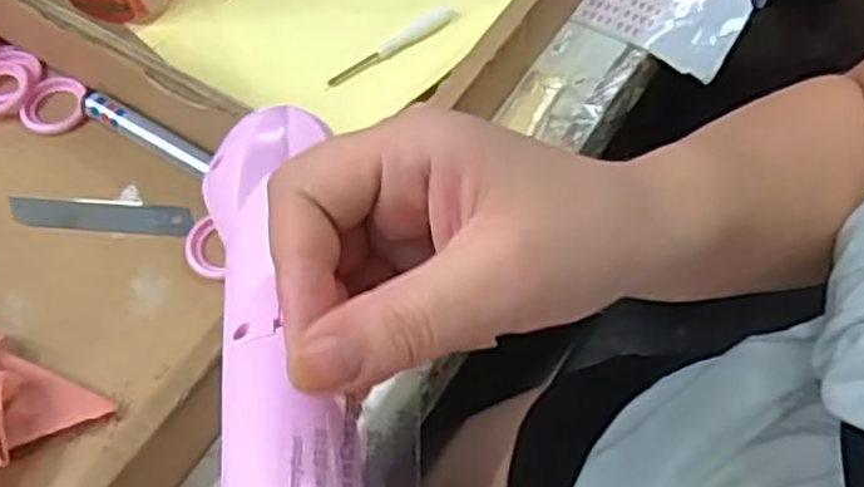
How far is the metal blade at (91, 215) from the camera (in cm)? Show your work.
Opposite edges: (10, 209), (193, 223)
True size across the line of sight ≈ 9.4 cm
Size in pixels = √((193 − 10)² + (223 − 209)²) = 184 px
Focal length ≈ 860 px
Depth = focal length × true size ÷ size in pixels = 860 × 9.4 ÷ 184 = 43.9 cm
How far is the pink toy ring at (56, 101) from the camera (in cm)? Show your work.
Opposite edges: (18, 112), (84, 112)
True size across the line of sight ≈ 3.7 cm
Size in pixels = 84 − 18 = 66 px
Depth = focal length × true size ÷ size in pixels = 860 × 3.7 ÷ 66 = 48.2 cm
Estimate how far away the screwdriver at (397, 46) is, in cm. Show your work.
Opposite edges: (330, 89), (451, 8)
True size across the line of sight ≈ 8.2 cm
Size in pixels = √((451 − 330)² + (89 − 8)²) = 146 px
Depth = focal length × true size ÷ size in pixels = 860 × 8.2 ÷ 146 = 48.3 cm
